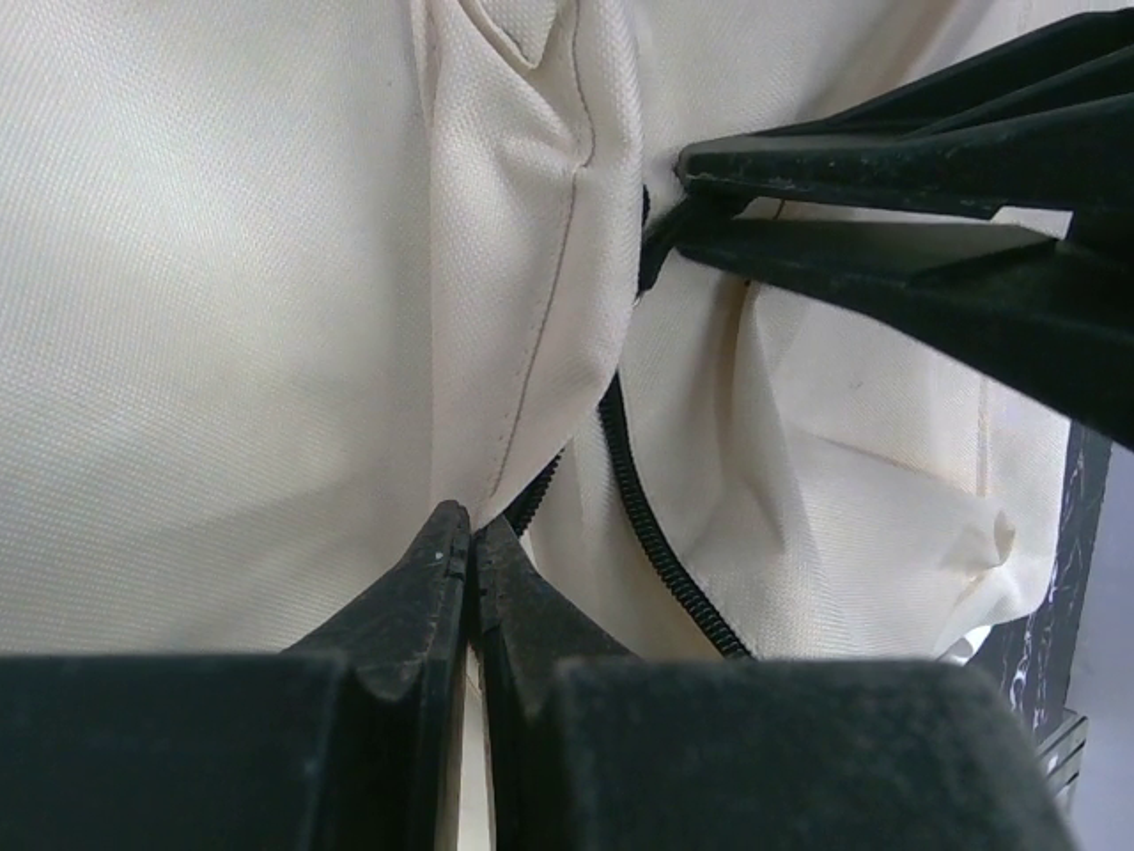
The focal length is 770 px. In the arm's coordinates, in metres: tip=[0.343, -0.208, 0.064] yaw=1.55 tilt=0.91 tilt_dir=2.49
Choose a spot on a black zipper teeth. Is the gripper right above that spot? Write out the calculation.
Black zipper teeth: at (649, 534)
Going straight down, the gripper lands at: (430, 507)
Error right in the picture ≈ 0.038 m
Error up in the picture ≈ -0.006 m
Picture right, in the arm's axes = (cos(yaw), sin(yaw)) = (cos(1.55), sin(1.55)) = (0.021, 1.000)
Picture up, in the arm's axes = (-sin(yaw), cos(yaw)) = (-1.000, 0.021)
Move = error right * picture right + error up * picture up = 0.038 * (0.021, 1.000) + (-0.006) * (-1.000, 0.021) = (0.007, 0.038) m
Target = tip + move = (0.343, -0.208) + (0.007, 0.038) = (0.350, -0.170) m
Distance to move = sqrt(0.007^2 + 0.038^2) = 0.039 m
Lined up (within 0.02 m)? 0.039 >= 0.02, so no
